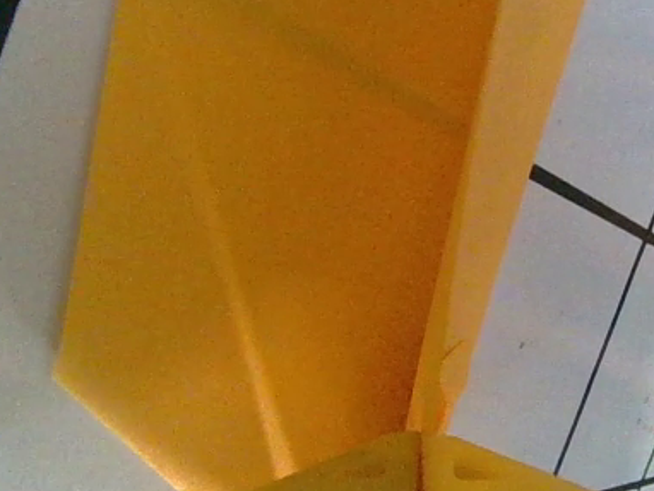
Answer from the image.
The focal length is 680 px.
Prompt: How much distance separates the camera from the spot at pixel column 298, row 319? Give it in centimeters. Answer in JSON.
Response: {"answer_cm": 12.3}

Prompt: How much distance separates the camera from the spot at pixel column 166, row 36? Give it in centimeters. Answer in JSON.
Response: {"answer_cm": 9.2}

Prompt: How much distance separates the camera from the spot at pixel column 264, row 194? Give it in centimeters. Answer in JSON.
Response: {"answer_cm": 11.0}

